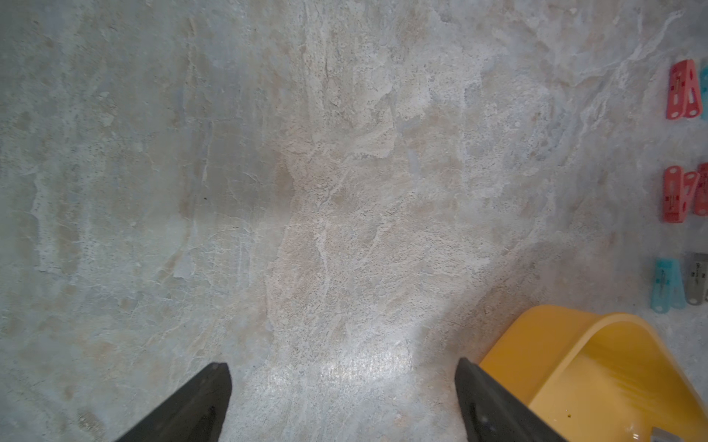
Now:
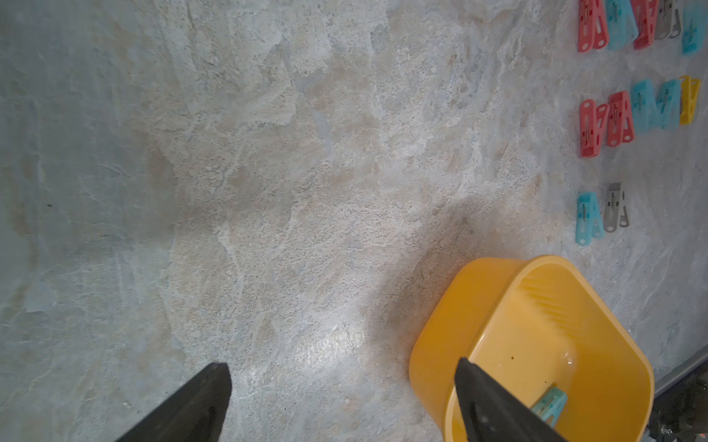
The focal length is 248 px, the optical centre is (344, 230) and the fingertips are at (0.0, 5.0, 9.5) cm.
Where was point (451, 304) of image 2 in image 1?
[513, 343]
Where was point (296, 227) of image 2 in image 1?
[379, 245]
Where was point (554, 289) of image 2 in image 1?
[628, 351]
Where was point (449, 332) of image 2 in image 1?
[511, 370]
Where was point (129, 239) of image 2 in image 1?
[252, 233]
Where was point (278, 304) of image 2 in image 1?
[353, 310]
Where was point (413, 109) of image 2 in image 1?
[495, 156]
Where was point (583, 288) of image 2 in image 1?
[663, 355]
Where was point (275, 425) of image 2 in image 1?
[333, 421]
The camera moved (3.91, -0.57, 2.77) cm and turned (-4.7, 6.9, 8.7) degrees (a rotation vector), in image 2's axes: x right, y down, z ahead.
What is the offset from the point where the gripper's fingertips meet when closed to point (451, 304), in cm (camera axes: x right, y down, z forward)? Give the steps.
Match in image 1: (513, 343)
Lens distortion: small
Corrected for the turn = (513, 343) rotated by (4.7, -6.9, -8.7) degrees = (480, 291)
Parallax in x = 480 − 451 = 29 px
Pixels from centre = 480 − 344 = 136 px
Depth = (focal length × move right − pixels from centre × move ahead) / parallax = (248 × 3.91 − 136 × 2.77) / 29 = (969.68 − 376.72) / 29 = 592.96 / 29 = 20.4 cm
Right of the camera ≈ 8.8 cm
Down from the camera ≈ 5.7 cm
From the fingertips = (right, down, depth) − fingertips = (8.8, 5.7, 20.4) − (0.0, 5.0, 9.5) = (8.8, 0.7, 10.9) cm
Would the fingertips close on that exact spot? no
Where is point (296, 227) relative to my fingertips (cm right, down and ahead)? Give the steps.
Match in image 1: (379, 245)
Lens distortion: small
Corrected for the turn = (379, 245) rotated by (4.7, -6.9, -8.7) degrees = (349, 221)
Parallax in x = 349 − 296 = 53 px
Pixels from centre = 349 − 344 = 5 px
Depth = (focal length × move right − pixels from centre × move ahead) / parallax = (248 × 3.91 − 5 × 2.77) / 53 = (969.68 − 13.85) / 53 = 955.83 / 53 = 18.0 cm
Right of the camera = (x − centre x) × depth / focal length = (296 − 344) × 18.0 / 248 = -3.5 cm
Down from the camera = (y − centre y) × depth / focal length = (227 − 230) × 18.0 / 248 = -0.2 cm
From the fingertips = (right, down, depth) − fingertips = (-3.5, -0.2, 18.0) − (0.0, 5.0, 9.5) = (-3.5, -5.2, 8.5) cm
Would the fingertips close on that exact spot? no
